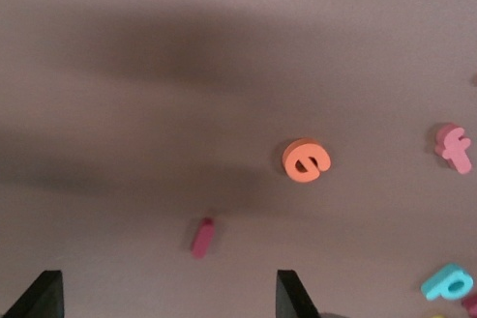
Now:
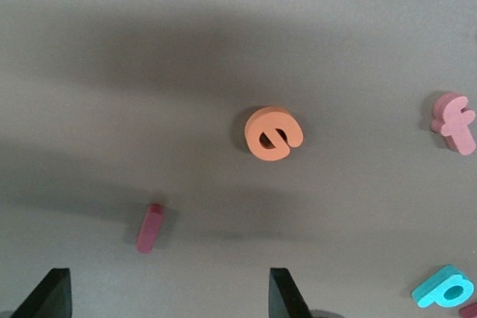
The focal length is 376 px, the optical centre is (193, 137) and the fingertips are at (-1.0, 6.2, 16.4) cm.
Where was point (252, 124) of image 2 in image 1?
[289, 153]
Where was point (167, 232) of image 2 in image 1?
[218, 242]
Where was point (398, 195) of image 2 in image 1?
[407, 206]
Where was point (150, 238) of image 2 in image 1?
[203, 246]
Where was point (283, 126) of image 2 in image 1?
[314, 154]
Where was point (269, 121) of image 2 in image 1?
[303, 151]
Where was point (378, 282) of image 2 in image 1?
[391, 278]
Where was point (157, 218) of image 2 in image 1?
[209, 230]
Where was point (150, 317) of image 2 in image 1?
[197, 312]
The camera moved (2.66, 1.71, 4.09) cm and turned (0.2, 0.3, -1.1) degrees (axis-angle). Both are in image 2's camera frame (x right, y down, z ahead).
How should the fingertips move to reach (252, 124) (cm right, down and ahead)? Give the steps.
In image 1: (289, 153)
Lens distortion: small
Corrected for the turn = (289, 153) rotated by (-0.2, -0.3, 1.1) degrees = (287, 156)
Shift in x = 287 - 252 = 35 px
Pixels from centre = 287 - 193 = 94 px
Depth = (focal length · move right - pixels from centre · move ahead) / shift = (376 · 2.66 - 94 · 4.09) / 35 = (1000.16 - 384.46) / 35 = 615.7 / 35 = 17.6 cm
Right of the camera = (x - centre x) · depth / focal length = (252 - 193) · 17.6 / 376 = 2.8 cm
Down from the camera = (y - centre y) · depth / focal length = (124 - 137) · 17.6 / 376 = -0.6 cm
Offset = (right, down, depth) - fingertips = (2.8, -0.6, 17.6) - (-1.0, 6.2, 16.4) = (3.8, -6.8, 1.2) cm
Would closing now pinch that exact spot? no
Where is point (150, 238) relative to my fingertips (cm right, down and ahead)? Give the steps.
In image 1: (203, 246)
Lens distortion: small
Corrected for the turn = (203, 246) rotated by (-0.2, -0.3, 1.1) degrees = (199, 248)
Shift in x = 199 - 150 = 49 px
Pixels from centre = 199 - 193 = 6 px
Depth = (focal length · move right - pixels from centre · move ahead) / shift = (376 · 2.66 - 6 · 4.09) / 49 = (1000.16 - 24.54) / 49 = 975.62 / 49 = 19.9 cm
Right of the camera = (x - centre x) · depth / focal length = (150 - 193) · 19.9 / 376 = -2.3 cm
Down from the camera = (y - centre y) · depth / focal length = (238 - 137) · 19.9 / 376 = 5.3 cm
Offset = (right, down, depth) - fingertips = (-2.3, 5.3, 19.9) - (-1.0, 6.2, 16.4) = (-1.3, -0.9, 3.5) cm
Would closing now pinch that exact spot? no
